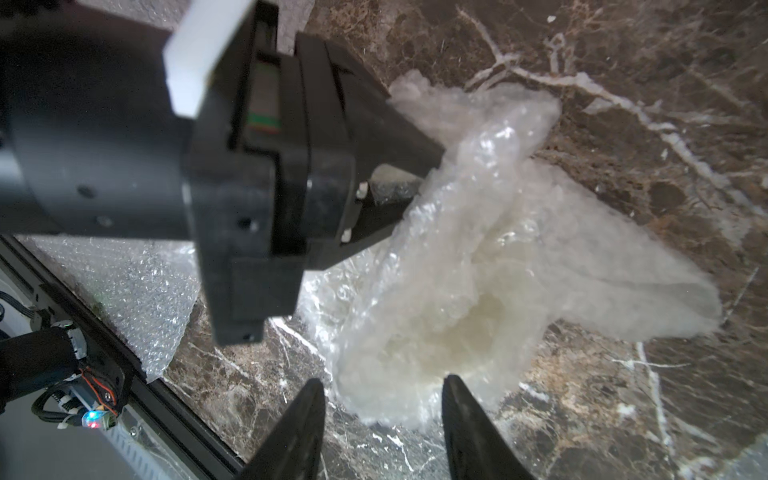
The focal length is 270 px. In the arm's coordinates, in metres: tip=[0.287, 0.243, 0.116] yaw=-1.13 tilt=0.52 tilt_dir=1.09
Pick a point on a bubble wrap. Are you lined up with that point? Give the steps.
Bubble wrap: at (134, 279)
Where the gripper would land: (432, 306)
Gap right in the picture ≈ -0.330 m
Gap up in the picture ≈ -0.004 m
Picture right, in the arm's axes = (cos(yaw), sin(yaw)) = (cos(-1.13), sin(-1.13)) = (0.427, -0.904)
Picture up, in the arm's axes = (-sin(yaw), cos(yaw)) = (0.904, 0.427)
Move = gap right · picture right + gap up · picture up = -0.330 · (0.427, -0.904) + (-0.004) · (0.904, 0.427) = (-0.145, 0.297) m
Target = tip + move = (0.287, 0.243) + (-0.145, 0.297) = (0.142, 0.540) m
Length of the move = √((-0.145)² + 0.297²) = 0.331 m
Lined up (within 0.02 m)? 0.331 ≥ 0.02, so no
